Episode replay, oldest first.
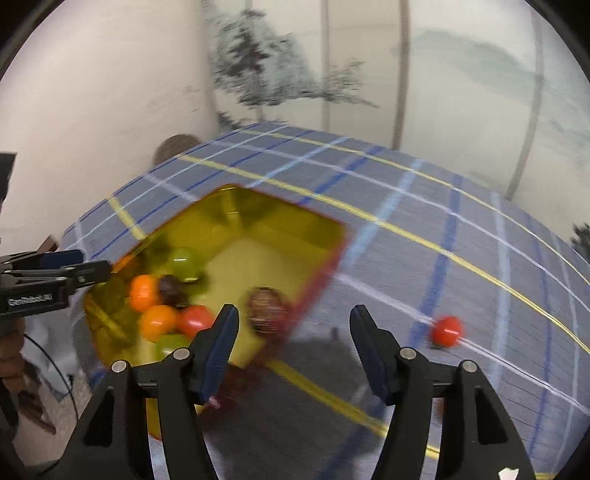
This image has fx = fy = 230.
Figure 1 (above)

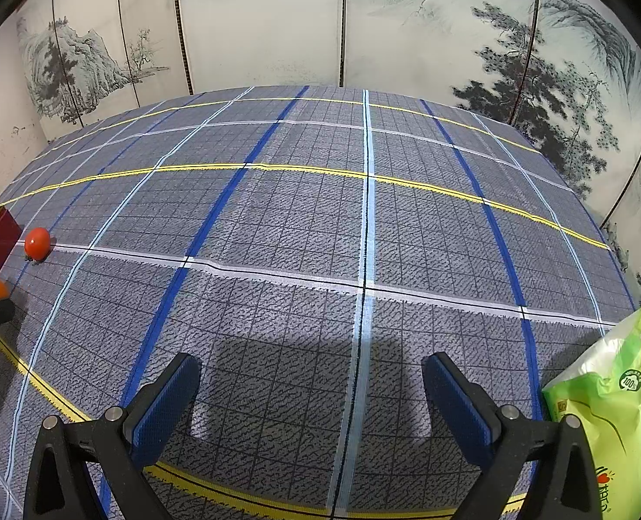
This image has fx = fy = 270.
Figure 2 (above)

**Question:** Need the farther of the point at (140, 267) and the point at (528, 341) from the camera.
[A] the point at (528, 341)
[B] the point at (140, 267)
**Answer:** B

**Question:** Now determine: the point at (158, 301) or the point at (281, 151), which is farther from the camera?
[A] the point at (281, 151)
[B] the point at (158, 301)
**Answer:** A

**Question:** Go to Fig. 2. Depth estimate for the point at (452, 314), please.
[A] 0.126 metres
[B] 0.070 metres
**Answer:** A

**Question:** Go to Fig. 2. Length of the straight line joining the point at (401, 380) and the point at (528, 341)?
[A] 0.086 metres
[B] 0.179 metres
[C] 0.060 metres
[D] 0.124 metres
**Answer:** A

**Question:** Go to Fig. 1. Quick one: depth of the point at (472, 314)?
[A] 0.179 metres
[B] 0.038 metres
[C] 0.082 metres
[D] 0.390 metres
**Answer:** A

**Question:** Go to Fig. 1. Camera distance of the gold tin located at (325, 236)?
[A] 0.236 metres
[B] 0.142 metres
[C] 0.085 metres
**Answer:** A

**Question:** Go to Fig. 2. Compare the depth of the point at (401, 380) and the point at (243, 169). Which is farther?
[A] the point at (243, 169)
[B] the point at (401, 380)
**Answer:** A

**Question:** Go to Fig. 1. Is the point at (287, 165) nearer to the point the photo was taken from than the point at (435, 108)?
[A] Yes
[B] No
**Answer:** A

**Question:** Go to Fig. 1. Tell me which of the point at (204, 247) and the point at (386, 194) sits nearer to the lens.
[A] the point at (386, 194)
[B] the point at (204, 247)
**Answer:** B

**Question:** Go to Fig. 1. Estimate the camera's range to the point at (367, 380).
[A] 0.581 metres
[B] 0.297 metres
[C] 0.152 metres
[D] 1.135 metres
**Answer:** C

